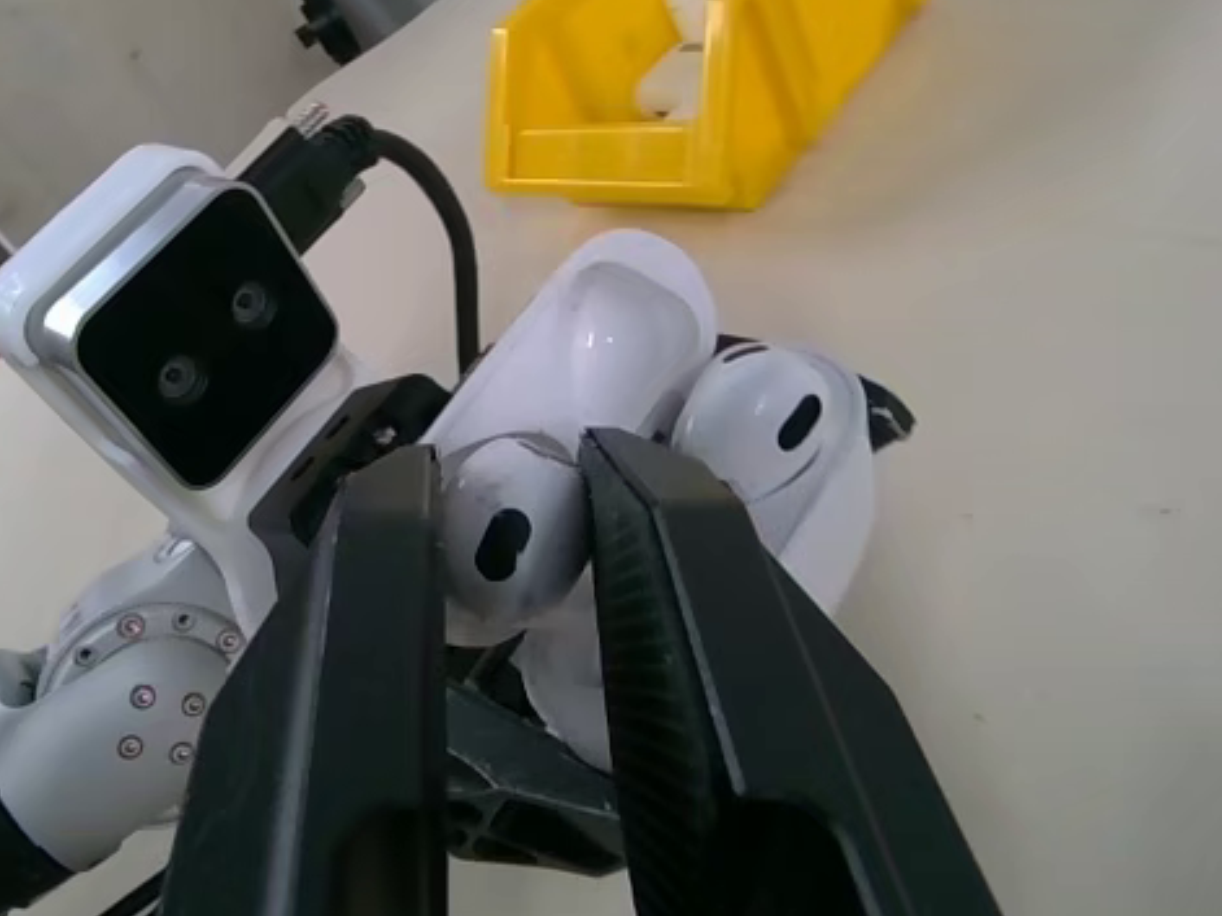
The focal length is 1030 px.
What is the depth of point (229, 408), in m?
0.180
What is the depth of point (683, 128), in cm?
35.7
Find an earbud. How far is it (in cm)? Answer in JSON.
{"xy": [496, 548], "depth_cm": 9.5}
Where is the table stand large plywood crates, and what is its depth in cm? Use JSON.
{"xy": [35, 6], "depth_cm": 105.0}
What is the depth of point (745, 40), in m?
0.344
